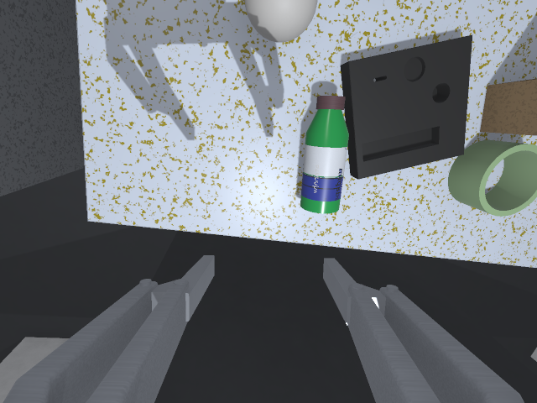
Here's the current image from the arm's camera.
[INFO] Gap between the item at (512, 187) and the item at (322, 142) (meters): 0.165
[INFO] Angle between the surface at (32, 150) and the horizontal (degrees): 90
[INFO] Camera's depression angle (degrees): 70
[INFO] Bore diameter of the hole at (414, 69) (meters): 0.025
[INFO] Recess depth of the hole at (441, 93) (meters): 0.019
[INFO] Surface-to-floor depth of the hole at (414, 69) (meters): 0.005
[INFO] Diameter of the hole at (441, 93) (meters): 0.021
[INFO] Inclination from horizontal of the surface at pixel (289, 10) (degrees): 35
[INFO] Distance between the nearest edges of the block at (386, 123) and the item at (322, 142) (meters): 0.009
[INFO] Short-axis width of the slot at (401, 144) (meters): 0.022
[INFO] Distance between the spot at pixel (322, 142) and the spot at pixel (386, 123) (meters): 0.087
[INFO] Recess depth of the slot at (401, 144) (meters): 0.012
